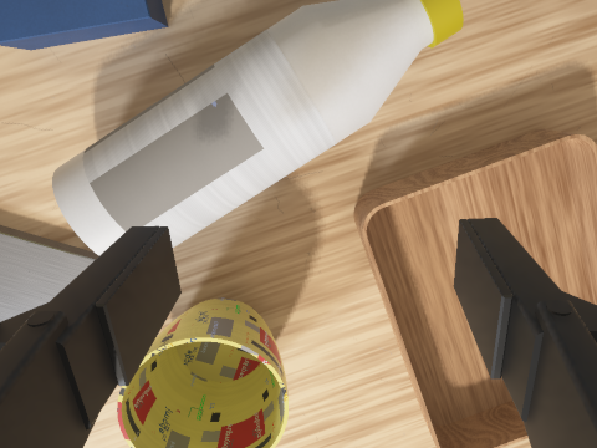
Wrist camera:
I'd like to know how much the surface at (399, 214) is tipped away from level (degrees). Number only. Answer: 0
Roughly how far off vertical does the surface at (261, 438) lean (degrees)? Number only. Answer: 4
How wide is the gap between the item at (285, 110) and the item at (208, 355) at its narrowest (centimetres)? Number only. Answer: 3
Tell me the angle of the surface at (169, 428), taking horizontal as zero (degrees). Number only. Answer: 82
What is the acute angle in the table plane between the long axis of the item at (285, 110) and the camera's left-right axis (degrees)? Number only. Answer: 33
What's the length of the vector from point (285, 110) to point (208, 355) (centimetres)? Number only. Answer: 15
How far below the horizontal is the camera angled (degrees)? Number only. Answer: 74
